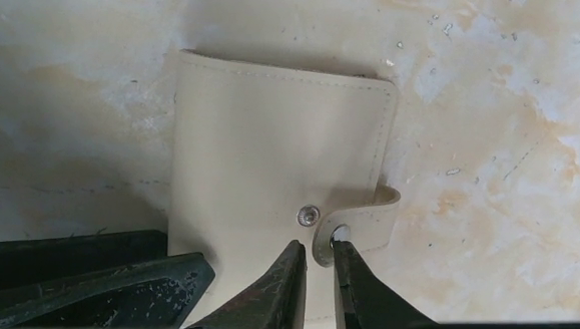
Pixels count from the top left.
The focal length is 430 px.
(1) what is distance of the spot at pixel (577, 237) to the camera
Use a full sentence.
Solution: In this image, the depth of the spot at pixel (577, 237) is roughly 204 mm.
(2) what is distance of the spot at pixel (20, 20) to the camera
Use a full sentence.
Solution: In this image, the depth of the spot at pixel (20, 20) is roughly 143 mm.
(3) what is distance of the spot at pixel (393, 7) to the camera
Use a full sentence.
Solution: In this image, the depth of the spot at pixel (393, 7) is roughly 153 mm.
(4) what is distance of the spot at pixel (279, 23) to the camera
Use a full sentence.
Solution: In this image, the depth of the spot at pixel (279, 23) is roughly 151 mm.
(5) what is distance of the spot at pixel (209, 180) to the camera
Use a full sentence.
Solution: In this image, the depth of the spot at pixel (209, 180) is roughly 152 mm.
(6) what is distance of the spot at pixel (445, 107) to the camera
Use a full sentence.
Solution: In this image, the depth of the spot at pixel (445, 107) is roughly 170 mm.
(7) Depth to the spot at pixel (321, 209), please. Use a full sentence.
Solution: The scene depth at the spot at pixel (321, 209) is 163 mm.
